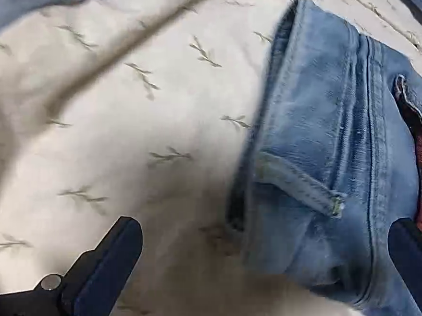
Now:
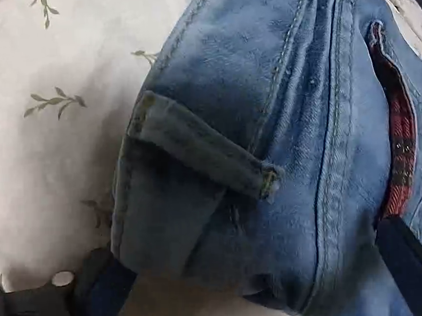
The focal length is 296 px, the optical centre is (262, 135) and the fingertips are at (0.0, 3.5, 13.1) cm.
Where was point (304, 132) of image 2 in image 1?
[357, 169]
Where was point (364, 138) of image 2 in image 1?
[398, 167]
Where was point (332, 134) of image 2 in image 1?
[375, 168]
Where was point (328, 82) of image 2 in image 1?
[369, 131]
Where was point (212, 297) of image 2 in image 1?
[294, 295]
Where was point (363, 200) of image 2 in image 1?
[401, 213]
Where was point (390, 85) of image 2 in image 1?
[414, 124]
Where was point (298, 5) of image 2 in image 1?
[342, 75]
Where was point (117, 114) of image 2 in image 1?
[216, 165]
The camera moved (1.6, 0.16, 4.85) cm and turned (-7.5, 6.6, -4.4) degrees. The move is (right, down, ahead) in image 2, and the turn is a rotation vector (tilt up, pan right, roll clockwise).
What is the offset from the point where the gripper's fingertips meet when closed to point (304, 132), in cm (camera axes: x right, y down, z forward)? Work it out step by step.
In image 1: (357, 169)
Lens distortion: too large to triangulate
Depth by eye ~ 10.6 cm
Right of the camera = (x - centre x) * depth / focal length = (304 - 262) * 10.6 / 296 = 1.5 cm
Down from the camera = (y - centre y) * depth / focal length = (132 - 135) * 10.6 / 296 = -0.1 cm
Offset = (right, down, depth) - fingertips = (1.5, -0.1, 10.6) - (0.0, 3.5, 13.1) = (1.5, -3.6, -2.5) cm
Between the fingers? no
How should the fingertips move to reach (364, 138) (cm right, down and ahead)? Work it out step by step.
In image 1: (398, 167)
Lens distortion: too large to triangulate
Depth by eye ~ 12.2 cm
Right of the camera ~ 4.4 cm
Down from the camera ~ 0.1 cm
Offset = (right, down, depth) - fingertips = (4.4, 0.1, 12.2) - (0.0, 3.5, 13.1) = (4.4, -3.4, -0.9) cm
Between the fingers? no
